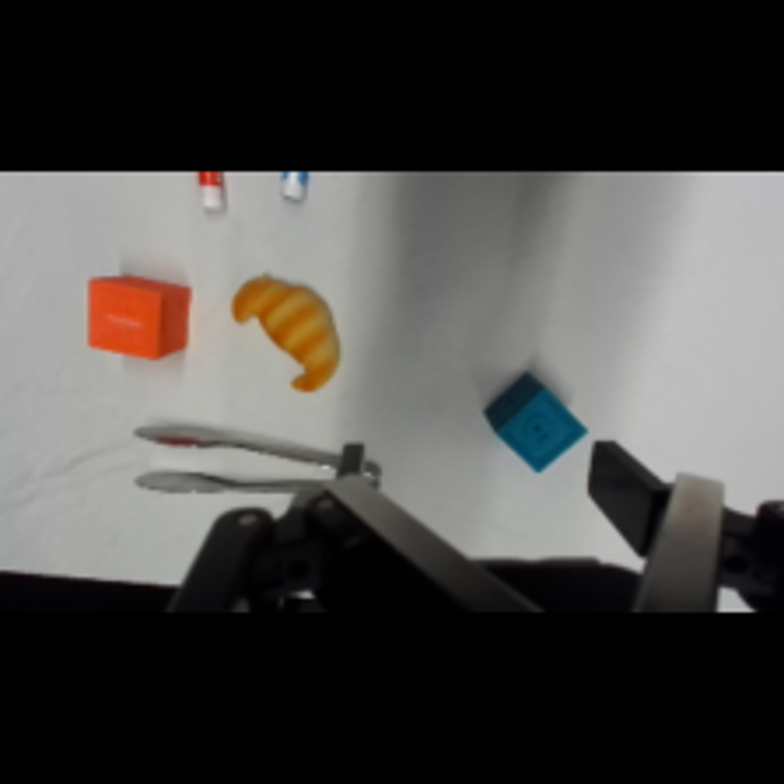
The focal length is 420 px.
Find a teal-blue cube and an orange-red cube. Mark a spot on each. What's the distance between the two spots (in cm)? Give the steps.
Teal-blue cube: at (526, 418), depth ≈ 34.8 cm
Orange-red cube: at (134, 316), depth ≈ 33.0 cm
Offset across the image ≈ 32.2 cm
Depth offset = 34.8 - 33.0 = 1.8 cm
Straight-line distance = √(offset across the image² + depth offset²) = √(32.2² + 1.8²) = 32.3 cm
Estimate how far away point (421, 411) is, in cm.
40.4
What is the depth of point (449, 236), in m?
0.36
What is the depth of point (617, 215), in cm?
35.4
